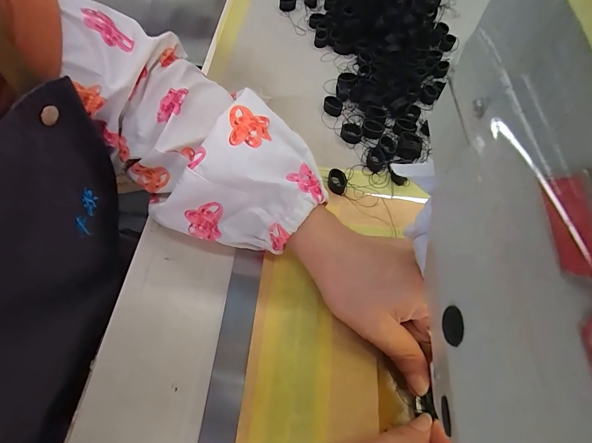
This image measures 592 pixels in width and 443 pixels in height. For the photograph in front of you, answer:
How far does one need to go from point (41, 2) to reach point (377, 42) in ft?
0.982

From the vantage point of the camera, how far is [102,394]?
0.656 ft

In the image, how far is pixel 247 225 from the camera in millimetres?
204

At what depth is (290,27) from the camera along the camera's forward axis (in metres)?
0.385

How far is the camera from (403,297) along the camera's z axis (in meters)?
0.178

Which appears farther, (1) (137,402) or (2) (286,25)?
(2) (286,25)

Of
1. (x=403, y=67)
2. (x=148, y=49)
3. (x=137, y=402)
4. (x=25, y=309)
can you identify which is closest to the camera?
(x=25, y=309)

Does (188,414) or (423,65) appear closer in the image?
(188,414)

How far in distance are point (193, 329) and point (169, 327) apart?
1.7 centimetres

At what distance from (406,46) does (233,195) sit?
28.0 centimetres

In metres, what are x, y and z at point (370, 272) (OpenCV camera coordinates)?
(0.043, 0.030, 0.183)

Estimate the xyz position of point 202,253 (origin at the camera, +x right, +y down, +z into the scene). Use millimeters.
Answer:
(-72, 25, 247)

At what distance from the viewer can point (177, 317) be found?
217 mm

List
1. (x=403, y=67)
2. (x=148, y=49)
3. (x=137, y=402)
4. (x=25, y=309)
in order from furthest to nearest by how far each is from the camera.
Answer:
(x=403, y=67), (x=148, y=49), (x=137, y=402), (x=25, y=309)

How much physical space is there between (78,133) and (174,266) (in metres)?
0.109

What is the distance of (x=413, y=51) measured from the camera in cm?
35.0

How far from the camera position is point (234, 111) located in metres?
0.202

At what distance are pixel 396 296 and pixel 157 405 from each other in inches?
6.40

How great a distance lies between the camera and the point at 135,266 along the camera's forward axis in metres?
0.235

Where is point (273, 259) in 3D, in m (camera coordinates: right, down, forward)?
(-0.017, 0.029, 0.242)

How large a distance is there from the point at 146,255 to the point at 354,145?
202mm

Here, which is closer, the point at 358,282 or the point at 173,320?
the point at 358,282

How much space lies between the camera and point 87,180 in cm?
22.1
